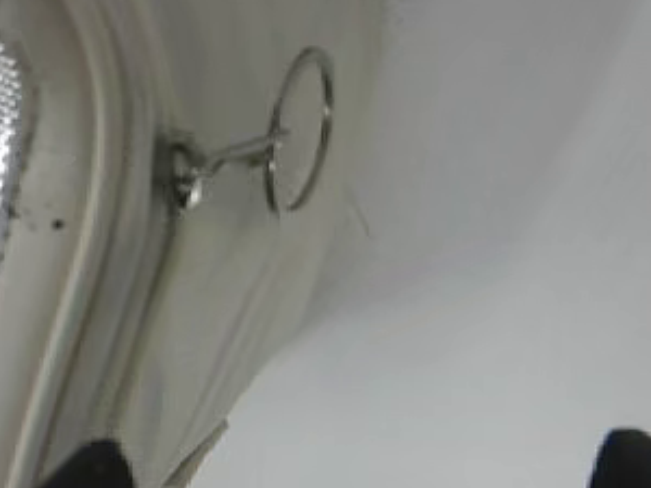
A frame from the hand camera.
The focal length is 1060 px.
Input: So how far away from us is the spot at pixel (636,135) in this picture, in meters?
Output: The spot at pixel (636,135) is at a depth of 0.254 meters.
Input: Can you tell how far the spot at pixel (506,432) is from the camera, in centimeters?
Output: The depth of the spot at pixel (506,432) is 28.2 centimeters.
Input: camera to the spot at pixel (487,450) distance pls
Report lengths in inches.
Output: The camera is separated from the spot at pixel (487,450) by 11.2 inches.
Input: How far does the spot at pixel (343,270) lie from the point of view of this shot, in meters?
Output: The distance between the lens and the spot at pixel (343,270) is 0.286 meters.
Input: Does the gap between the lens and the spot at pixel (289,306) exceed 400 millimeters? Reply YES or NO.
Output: NO
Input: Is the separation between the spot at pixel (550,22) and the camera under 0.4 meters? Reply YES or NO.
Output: YES
